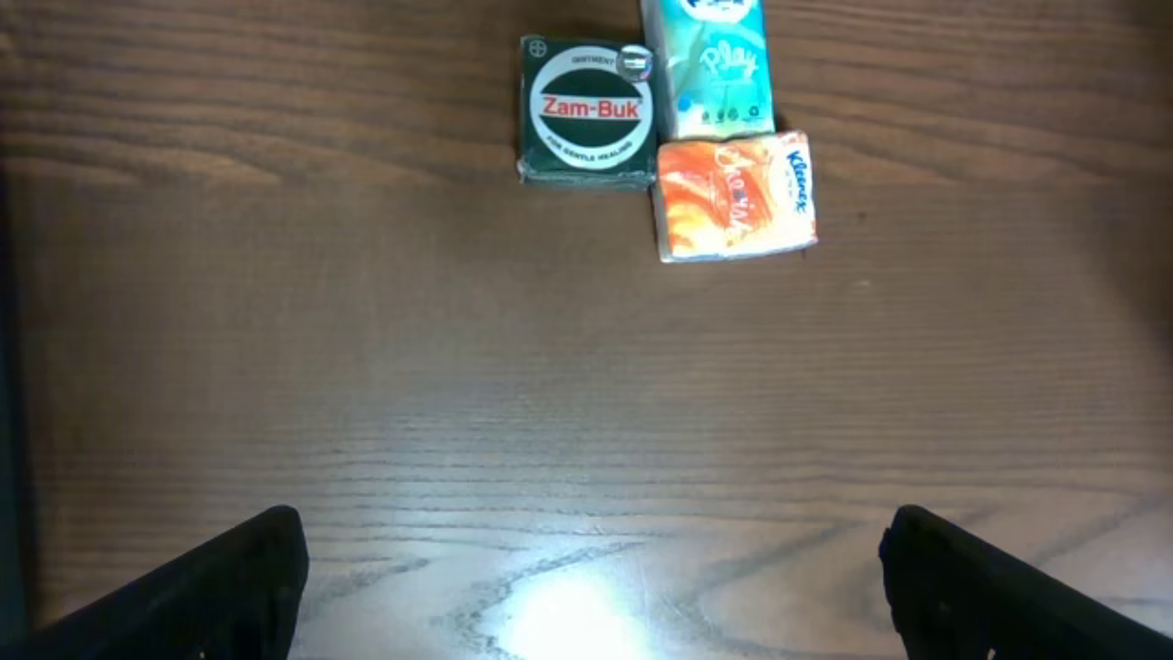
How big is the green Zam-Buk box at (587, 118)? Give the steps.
Actual size ≈ 6.5 cm
Opposite edges: (587, 185), (589, 40)
Apparent size = √((589 - 587)² + (185 - 40)²) = 145 px
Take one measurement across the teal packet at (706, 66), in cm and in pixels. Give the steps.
Actual size ≈ 5.2 cm
Opposite edges: (656, 72), (769, 60)
Apparent size = √((769 - 656)² + (72 - 60)²) = 114 px
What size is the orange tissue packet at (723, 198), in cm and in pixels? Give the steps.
Actual size ≈ 7.3 cm
Opposite edges: (655, 205), (812, 190)
Apparent size = √((812 - 655)² + (205 - 190)²) = 158 px
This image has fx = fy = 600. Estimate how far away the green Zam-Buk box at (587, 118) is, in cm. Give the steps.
Distance from the camera = focal length · actual size / apparent size = 600 · 6.5 / 145 = 26.9 cm
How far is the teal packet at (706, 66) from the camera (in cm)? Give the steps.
Distance from the camera = focal length · actual size / apparent size = 600 · 5.2 / 114 = 27.4 cm
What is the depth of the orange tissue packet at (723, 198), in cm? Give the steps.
Distance from the camera = focal length · actual size / apparent size = 600 · 7.3 / 158 = 27.7 cm
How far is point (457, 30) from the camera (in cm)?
28.5
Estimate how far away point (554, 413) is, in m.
0.296
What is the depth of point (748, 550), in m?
0.310
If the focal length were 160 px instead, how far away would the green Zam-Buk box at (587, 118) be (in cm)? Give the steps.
Distance from the camera = focal length · actual size / apparent size = 160 · 6.5 / 145 = 7.2 cm
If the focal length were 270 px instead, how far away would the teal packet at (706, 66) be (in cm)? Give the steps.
Distance from the camera = focal length · actual size / apparent size = 270 · 5.2 / 114 = 12.3 cm
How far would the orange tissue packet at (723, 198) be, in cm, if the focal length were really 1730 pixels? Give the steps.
Distance from the camera = focal length · actual size / apparent size = 1730 · 7.3 / 158 = 79.9 cm
